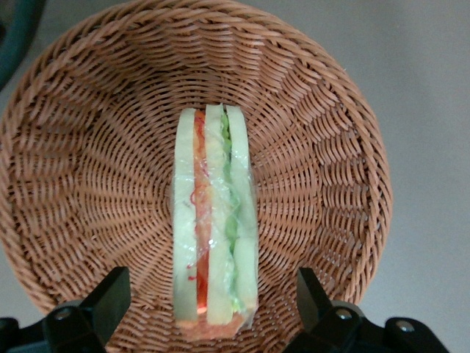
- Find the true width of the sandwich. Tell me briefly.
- Around 1.9 inches, I'd say.
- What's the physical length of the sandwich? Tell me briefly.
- 6.0 inches.
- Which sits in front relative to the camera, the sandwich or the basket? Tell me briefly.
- The sandwich is the nearer one.
